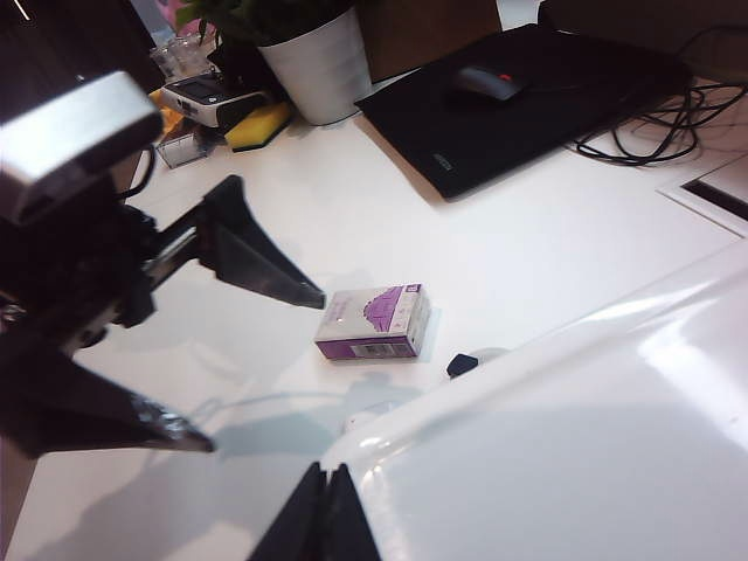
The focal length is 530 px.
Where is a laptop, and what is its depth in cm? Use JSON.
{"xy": [526, 94], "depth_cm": 61.9}
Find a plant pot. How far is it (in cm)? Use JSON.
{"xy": [316, 57], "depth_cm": 78.0}
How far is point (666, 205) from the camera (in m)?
0.420
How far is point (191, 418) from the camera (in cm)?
41.3
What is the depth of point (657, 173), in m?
0.455
